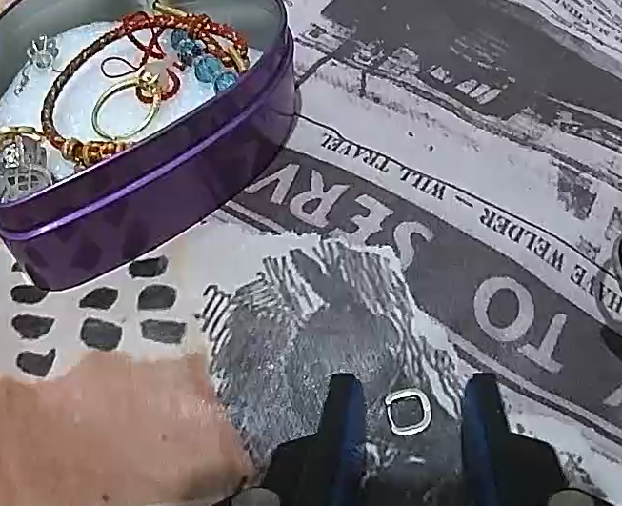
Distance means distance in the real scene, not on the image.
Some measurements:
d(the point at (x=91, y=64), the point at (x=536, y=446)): 6.0 inches
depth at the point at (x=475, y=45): 7.6 inches
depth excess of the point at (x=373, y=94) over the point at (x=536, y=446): 3.4 inches
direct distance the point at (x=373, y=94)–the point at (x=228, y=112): 2.2 inches
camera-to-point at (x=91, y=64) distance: 6.3 inches
